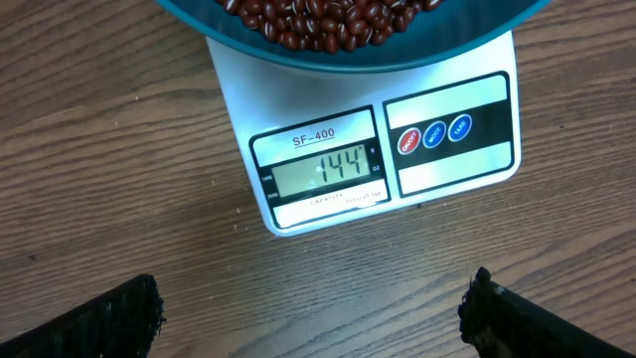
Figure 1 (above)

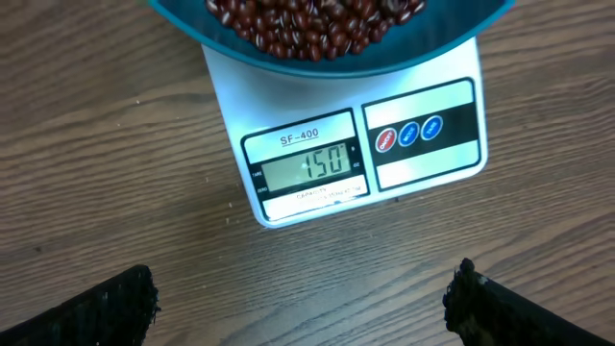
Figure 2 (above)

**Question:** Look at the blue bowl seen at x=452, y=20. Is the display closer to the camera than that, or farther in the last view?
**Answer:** Farther

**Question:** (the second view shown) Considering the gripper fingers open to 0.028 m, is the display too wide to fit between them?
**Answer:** Nope

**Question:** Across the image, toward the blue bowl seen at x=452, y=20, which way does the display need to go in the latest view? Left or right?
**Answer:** Right

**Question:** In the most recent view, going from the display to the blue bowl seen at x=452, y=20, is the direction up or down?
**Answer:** Up

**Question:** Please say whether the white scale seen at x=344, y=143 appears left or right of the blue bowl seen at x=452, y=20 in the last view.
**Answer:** Left

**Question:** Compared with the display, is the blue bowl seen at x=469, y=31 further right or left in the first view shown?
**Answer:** Right

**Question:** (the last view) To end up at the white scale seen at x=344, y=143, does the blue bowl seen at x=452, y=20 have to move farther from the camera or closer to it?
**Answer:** Farther

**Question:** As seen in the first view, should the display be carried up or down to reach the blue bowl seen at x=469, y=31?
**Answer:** Up

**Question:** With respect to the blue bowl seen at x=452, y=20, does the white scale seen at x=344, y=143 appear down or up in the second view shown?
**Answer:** Down

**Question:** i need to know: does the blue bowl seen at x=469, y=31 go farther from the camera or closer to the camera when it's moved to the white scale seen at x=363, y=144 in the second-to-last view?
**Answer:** Farther

